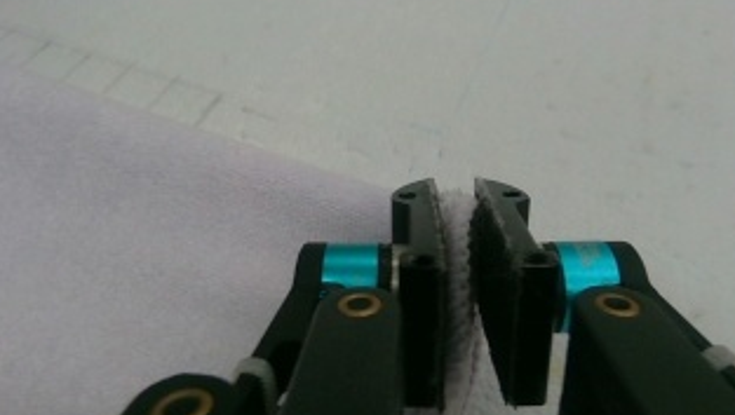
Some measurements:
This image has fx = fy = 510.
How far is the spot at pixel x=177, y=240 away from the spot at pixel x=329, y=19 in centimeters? 9.9
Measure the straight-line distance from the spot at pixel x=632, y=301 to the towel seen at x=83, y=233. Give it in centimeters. 14.0
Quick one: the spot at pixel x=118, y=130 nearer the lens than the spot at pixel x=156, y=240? No
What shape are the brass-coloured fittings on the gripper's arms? They are round rings with a hole in the middle.
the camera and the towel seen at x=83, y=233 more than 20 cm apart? No
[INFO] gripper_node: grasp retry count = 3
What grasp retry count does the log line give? 3 retries
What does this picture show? A black two-jaw gripper with blue-green metallic parts is positioned around the edge of a pale lilac-grey cloth lying on a whitish surface.
